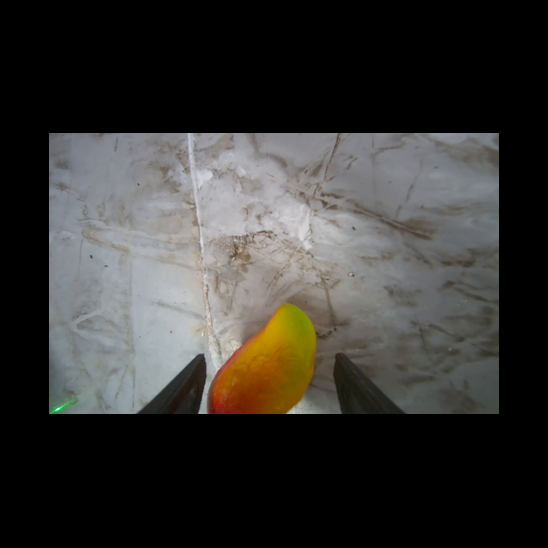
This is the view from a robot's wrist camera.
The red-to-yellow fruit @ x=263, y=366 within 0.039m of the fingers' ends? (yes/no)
yes
